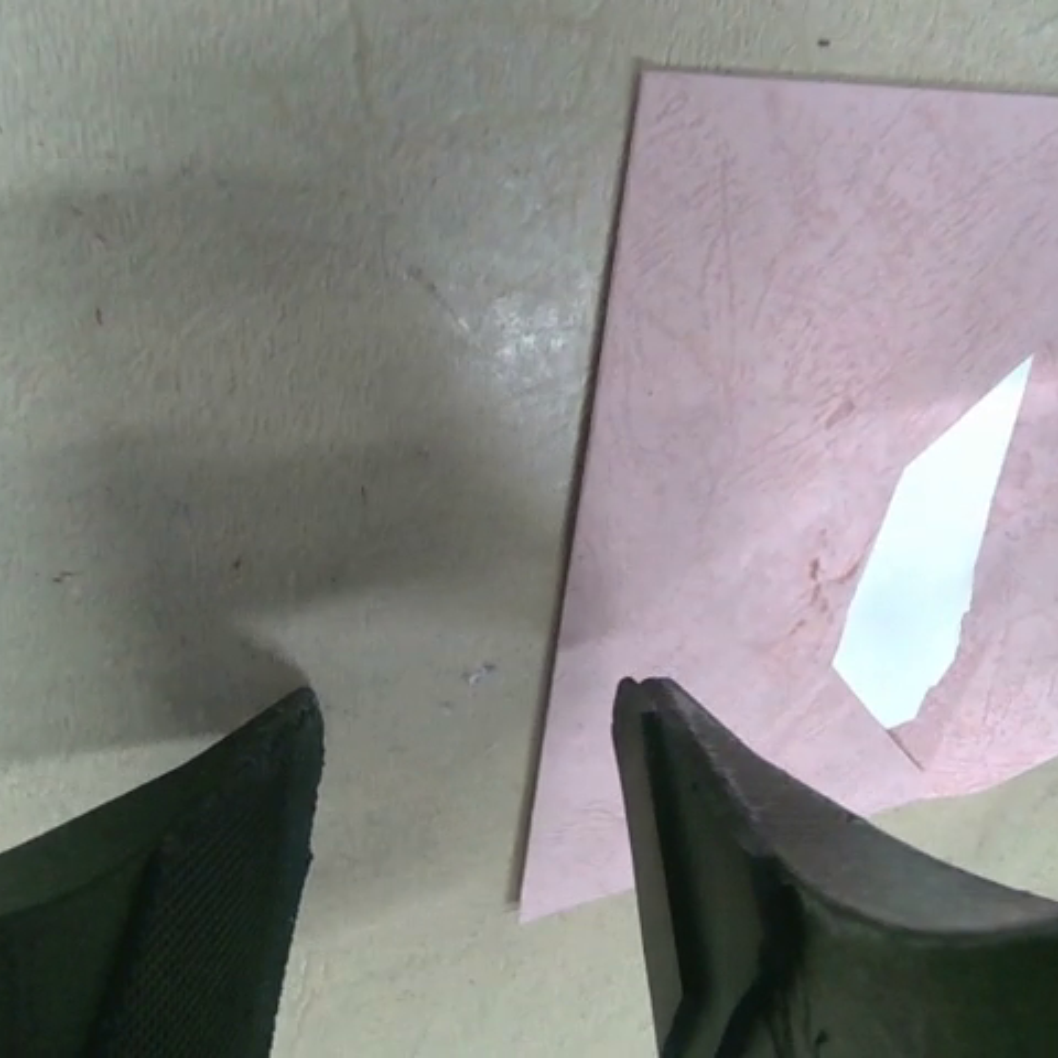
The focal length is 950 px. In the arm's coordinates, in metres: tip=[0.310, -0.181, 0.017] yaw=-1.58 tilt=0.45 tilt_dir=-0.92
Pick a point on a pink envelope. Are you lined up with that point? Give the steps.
Pink envelope: pixel (1030, 287)
Spot straight below the gripper: (464, 654)
Error right in the image ≈ 0.097 m
Error up in the image ≈ 0.053 m
Image right, in the arm's axes = (cos(yaw), sin(yaw)) = (cos(-1.58), sin(-1.58)) = (-0.009, -1.000)
Image up, in the arm's axes = (-sin(yaw), cos(yaw)) = (1.000, -0.009)
Move = error right × image right + error up × image up = 0.097 × (-0.009, -1.000) + 0.053 × (1.000, -0.009) = (0.052, -0.097) m
New position = tip + move = (0.310, -0.181) + (0.052, -0.097) = (0.362, -0.278) m
Distance to move = √(0.052² + (-0.097)²) = 0.110 m
Lined up (within 0.02 m)? 0.110 ≥ 0.02, so no
